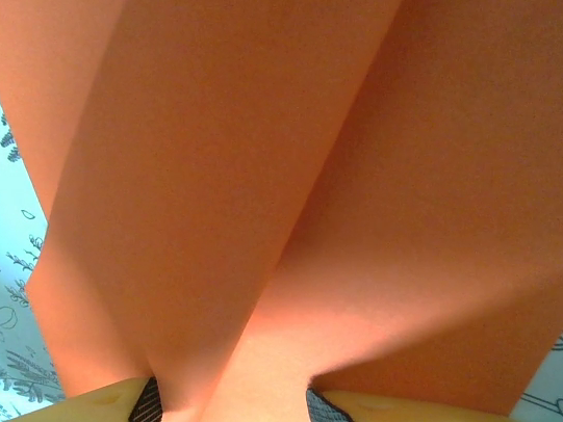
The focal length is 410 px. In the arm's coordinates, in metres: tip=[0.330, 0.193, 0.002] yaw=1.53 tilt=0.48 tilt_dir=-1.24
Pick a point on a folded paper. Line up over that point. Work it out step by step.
Folded paper: pixel (220, 198)
Spot straight below the gripper: (248, 393)
Gap right in the image ~ -0.005 m
Gap up in the image ~ 0.050 m
Image right, in the arm's axes = (cos(yaw), sin(yaw)) = (cos(1.53), sin(1.53)) = (0.041, 0.999)
Image up, in the arm's axes = (-sin(yaw), cos(yaw)) = (-0.999, 0.041)
Move = gap right * image right + gap up * image up = -0.005 * (0.041, 0.999) + 0.050 * (-0.999, 0.041) = (-0.050, -0.003) m
New position = tip + move = (0.330, 0.193) + (-0.050, -0.003) = (0.280, 0.190) m
Distance to move = sqrt((-0.050)**2 + (-0.003)**2) = 0.050 m
Lined up before moving (within 0.02 m)? 0.050 >= 0.02, so no
